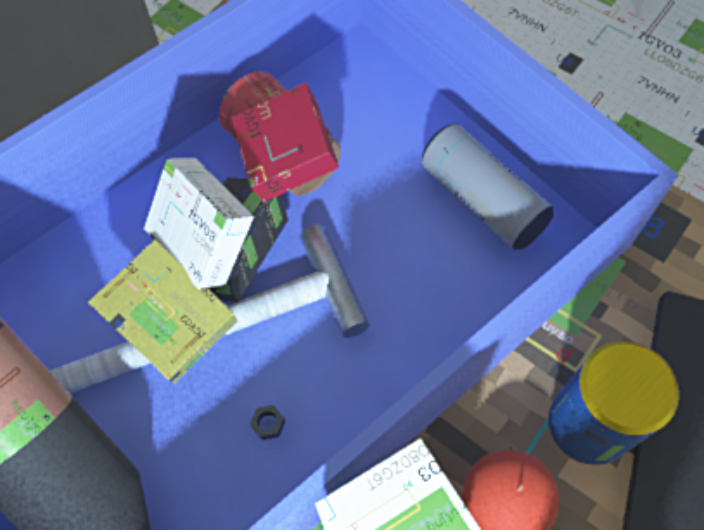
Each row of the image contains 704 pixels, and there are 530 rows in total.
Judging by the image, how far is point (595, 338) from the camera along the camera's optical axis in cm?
67.2

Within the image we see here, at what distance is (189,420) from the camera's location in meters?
0.639

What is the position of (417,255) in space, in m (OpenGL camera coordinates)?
(0.064, 0.009, -0.712)

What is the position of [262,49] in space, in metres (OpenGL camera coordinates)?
(-0.091, 0.217, -0.766)

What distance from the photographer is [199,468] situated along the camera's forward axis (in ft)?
2.030

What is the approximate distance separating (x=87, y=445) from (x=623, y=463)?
43.8 centimetres

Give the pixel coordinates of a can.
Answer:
(486, 186)

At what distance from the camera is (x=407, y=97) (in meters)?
0.802

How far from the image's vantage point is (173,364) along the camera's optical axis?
0.573 metres

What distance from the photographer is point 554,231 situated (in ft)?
2.372

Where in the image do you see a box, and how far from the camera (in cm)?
(398, 529), 41.5 cm

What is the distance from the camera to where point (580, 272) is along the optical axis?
0.616 meters

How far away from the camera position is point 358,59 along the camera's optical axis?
0.827 meters

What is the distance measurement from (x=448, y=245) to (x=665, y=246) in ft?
0.698
